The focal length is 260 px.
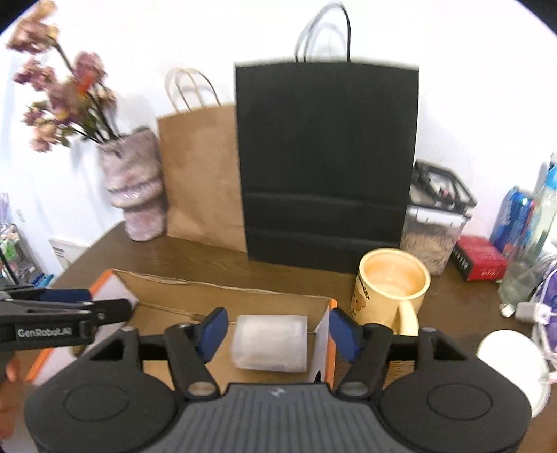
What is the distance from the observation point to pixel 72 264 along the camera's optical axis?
476 mm

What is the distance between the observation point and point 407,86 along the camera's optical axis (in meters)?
0.245

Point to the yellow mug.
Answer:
(392, 288)

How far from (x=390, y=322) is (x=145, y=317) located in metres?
0.349

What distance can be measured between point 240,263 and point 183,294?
140mm

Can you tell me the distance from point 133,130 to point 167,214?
0.217 meters

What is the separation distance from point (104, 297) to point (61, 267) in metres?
1.191

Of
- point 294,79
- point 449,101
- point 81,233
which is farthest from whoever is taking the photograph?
point 81,233

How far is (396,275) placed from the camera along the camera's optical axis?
0.330m

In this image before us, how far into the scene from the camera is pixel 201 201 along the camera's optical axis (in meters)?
0.472

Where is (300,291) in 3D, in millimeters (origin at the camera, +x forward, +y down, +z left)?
(401, 63, -31)

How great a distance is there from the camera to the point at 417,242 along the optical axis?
373 mm

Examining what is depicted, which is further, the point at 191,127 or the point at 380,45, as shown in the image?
the point at 191,127

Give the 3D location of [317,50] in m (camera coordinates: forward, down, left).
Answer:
(0.327, -0.327, -0.061)

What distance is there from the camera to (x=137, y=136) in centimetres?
41.8

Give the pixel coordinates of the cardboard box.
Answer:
(223, 293)

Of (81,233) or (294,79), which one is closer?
(294,79)

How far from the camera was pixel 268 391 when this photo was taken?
55 mm

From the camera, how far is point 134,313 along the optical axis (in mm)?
359
